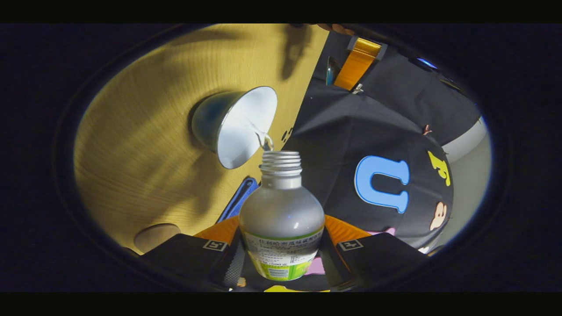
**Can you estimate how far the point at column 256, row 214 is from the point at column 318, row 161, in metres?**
Around 0.540 m, point to point.

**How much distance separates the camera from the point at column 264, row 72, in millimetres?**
I'd estimate 201 mm.

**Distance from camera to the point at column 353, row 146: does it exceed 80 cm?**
no

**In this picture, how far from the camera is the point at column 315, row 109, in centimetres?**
That's 60.7 cm.

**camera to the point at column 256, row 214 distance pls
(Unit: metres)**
Estimated at 0.079 m.

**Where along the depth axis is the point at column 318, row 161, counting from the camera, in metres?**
0.589 m from the camera.

